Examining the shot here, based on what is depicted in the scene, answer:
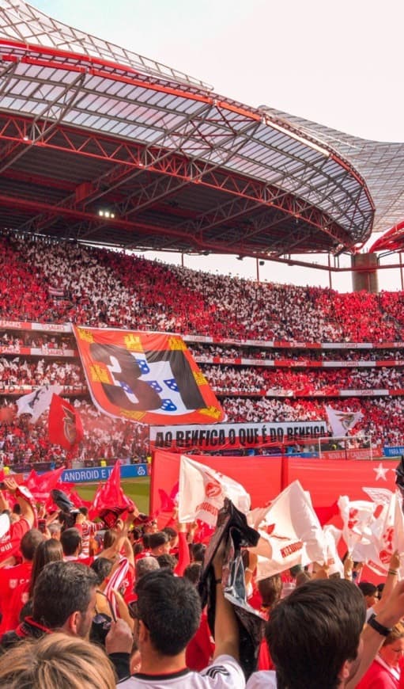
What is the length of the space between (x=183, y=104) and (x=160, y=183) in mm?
8822

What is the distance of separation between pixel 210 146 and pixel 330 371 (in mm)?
27945

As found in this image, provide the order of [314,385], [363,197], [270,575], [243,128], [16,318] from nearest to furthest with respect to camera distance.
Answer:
[270,575] → [243,128] → [16,318] → [363,197] → [314,385]

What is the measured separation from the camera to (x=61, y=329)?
3688 cm

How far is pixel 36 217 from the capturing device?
39562 mm

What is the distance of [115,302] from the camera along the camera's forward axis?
138 ft

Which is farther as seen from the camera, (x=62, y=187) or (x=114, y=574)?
(x=62, y=187)

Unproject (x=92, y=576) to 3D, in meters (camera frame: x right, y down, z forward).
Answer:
(-0.58, 1.23, 3.43)

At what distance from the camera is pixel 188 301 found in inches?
1863

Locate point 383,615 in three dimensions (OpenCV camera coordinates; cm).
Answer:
(70, 104, 248)

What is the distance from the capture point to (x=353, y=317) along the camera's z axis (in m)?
56.2

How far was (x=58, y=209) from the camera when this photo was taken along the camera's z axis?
120ft

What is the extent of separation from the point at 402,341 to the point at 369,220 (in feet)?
38.9

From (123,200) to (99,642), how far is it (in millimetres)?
36126

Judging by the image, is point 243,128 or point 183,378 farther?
point 183,378

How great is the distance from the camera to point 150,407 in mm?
33188

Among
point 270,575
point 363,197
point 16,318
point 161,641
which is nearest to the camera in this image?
point 161,641

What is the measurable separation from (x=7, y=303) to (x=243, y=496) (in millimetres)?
32066

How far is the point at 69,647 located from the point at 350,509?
5454 millimetres

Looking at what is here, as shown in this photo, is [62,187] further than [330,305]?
No

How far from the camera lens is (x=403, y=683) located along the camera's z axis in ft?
10.5

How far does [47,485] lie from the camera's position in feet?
42.3

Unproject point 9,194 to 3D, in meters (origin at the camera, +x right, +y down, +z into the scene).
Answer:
(-10.94, -8.50, 36.88)
